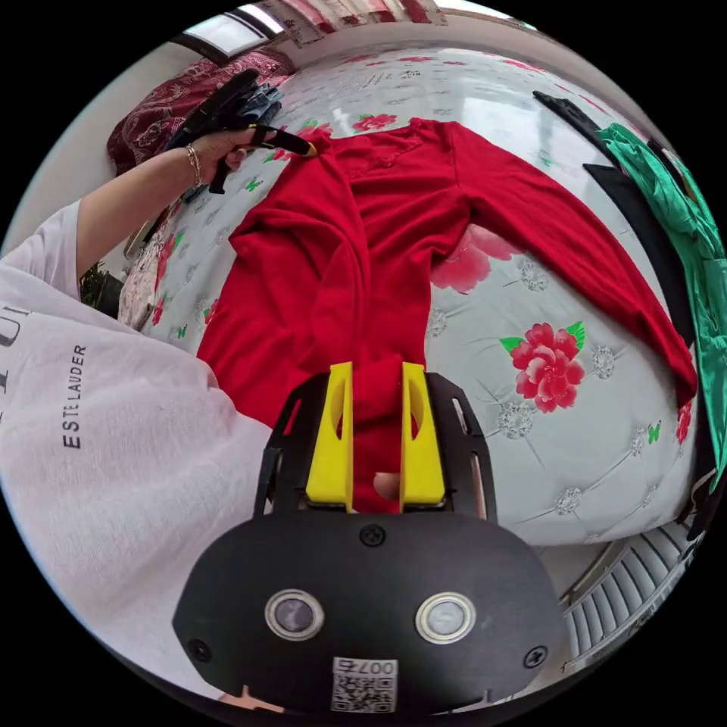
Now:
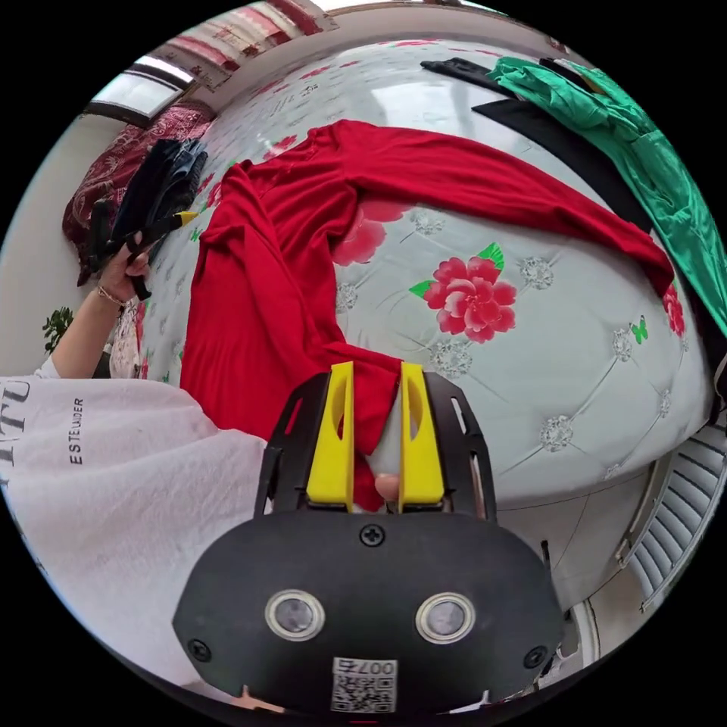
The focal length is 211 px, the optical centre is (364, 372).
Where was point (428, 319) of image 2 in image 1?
[508, 376]
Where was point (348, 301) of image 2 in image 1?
[434, 327]
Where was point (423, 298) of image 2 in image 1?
[510, 354]
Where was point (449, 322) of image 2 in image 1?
[525, 386]
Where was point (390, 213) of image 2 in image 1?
[499, 250]
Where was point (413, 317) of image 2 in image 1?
[496, 370]
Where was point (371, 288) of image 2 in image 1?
[463, 323]
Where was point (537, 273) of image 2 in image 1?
[603, 363]
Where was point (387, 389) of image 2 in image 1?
hidden
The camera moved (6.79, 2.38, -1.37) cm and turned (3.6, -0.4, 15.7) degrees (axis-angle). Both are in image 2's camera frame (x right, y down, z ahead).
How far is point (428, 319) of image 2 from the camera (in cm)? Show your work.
Same point in image 1: (508, 376)
Lens distortion: too large to triangulate
Estimated depth ≈ 16.9 cm
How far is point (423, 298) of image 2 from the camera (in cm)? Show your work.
Same point in image 1: (510, 354)
Lens distortion: too large to triangulate
Estimated depth ≈ 17.0 cm
